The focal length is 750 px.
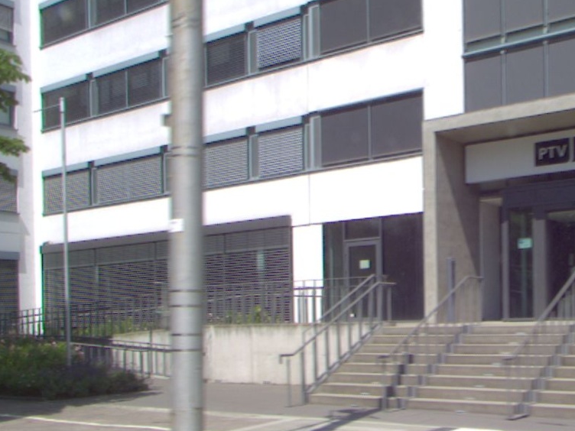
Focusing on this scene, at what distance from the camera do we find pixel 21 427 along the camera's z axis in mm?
12100

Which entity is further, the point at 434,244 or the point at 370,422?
the point at 434,244

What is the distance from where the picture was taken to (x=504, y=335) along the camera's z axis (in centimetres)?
1247

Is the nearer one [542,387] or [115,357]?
[542,387]

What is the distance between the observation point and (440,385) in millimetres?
11709

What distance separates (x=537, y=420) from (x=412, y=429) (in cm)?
179

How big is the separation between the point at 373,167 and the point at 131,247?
10.5m

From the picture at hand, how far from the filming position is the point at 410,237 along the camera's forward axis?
25343 millimetres

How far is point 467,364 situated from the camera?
39.7ft

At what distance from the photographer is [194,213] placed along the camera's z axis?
7507 millimetres

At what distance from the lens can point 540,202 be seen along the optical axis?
1554 cm

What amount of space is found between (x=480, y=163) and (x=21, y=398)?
35.2 ft

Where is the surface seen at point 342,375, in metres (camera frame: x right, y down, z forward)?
(0.94, 2.70, 13.15)

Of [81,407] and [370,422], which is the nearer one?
[370,422]

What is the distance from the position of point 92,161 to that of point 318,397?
62.9 feet

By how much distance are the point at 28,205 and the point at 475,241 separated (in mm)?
20351

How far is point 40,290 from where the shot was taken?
31.5m

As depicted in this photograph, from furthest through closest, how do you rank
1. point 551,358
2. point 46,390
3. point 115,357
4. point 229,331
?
point 115,357 > point 229,331 > point 46,390 > point 551,358

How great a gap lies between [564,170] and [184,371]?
10848 millimetres

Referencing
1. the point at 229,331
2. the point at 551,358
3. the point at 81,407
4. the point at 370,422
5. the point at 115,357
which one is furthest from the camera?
the point at 115,357

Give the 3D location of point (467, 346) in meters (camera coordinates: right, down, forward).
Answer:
(3.13, 2.17, 12.76)

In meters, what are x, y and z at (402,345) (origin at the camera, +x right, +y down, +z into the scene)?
(1.80, 1.94, 11.68)

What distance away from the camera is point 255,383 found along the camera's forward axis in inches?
676
